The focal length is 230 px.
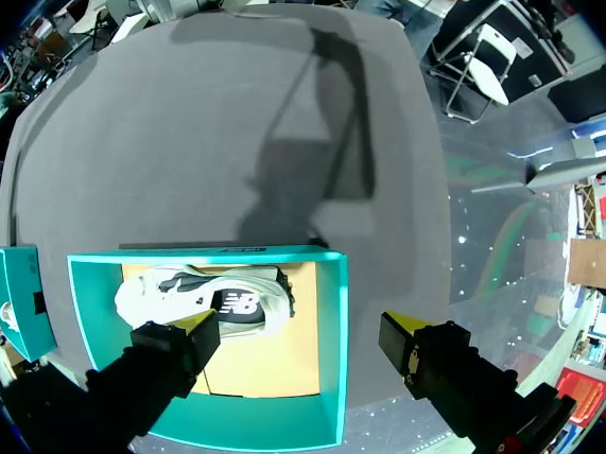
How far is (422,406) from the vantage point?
1.053 m

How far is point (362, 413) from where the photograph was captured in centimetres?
99.2

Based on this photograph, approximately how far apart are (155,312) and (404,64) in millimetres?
691

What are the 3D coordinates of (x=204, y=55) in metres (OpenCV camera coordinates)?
(-0.214, -0.368, 0.342)

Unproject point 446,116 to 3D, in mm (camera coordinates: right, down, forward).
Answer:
(1047, -832, 1264)

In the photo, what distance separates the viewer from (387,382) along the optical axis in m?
0.364

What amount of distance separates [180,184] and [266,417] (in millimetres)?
423

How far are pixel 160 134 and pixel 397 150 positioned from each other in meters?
0.445

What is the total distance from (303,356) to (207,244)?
249 mm

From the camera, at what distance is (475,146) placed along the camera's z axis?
1.297 meters

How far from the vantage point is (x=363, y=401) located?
1.169 ft

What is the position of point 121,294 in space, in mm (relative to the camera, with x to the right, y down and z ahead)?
(-278, 99, 248)

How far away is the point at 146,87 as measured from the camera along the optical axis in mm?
327

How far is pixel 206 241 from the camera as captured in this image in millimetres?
337

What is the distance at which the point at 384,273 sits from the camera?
37.0 cm

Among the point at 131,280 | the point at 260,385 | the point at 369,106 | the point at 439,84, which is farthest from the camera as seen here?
the point at 439,84

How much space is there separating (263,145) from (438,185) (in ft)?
1.131

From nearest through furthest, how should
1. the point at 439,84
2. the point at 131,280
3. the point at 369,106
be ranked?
the point at 131,280 < the point at 369,106 < the point at 439,84

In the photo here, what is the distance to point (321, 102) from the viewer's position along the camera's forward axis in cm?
36.6

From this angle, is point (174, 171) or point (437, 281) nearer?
point (174, 171)

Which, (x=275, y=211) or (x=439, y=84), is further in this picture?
(x=439, y=84)

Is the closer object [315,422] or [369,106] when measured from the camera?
[315,422]

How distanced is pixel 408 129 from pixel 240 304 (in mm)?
434
